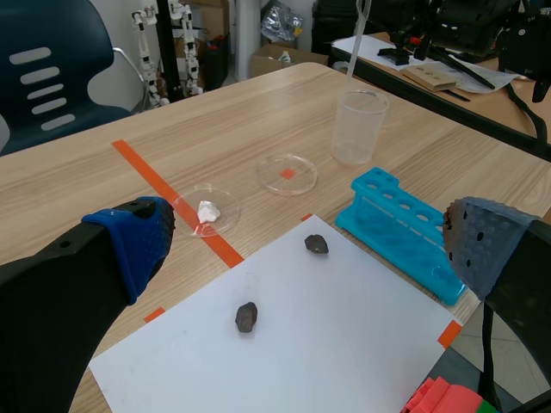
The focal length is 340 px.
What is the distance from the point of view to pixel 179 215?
0.437m

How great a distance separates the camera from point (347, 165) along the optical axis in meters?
0.539

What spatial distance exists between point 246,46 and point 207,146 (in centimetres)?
197.5

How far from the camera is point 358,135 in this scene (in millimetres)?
499

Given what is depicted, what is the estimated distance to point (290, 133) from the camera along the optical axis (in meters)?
0.598

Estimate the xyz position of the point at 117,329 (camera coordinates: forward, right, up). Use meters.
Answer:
(0.324, -0.155, -0.112)

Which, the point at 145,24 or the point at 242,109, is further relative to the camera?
the point at 145,24

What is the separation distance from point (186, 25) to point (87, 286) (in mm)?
2029

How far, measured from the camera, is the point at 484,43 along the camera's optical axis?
0.344m

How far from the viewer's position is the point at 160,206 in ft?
0.354

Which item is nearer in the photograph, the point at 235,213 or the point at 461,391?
the point at 461,391

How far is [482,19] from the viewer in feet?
1.087

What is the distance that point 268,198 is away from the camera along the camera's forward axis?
1.553 ft

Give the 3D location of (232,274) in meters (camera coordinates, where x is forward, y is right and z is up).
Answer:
(0.379, -0.052, -0.069)

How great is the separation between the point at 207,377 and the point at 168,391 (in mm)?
34

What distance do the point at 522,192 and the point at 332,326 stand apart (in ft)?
1.313

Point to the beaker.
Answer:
[360,127]

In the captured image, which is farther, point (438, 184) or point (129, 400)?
point (438, 184)
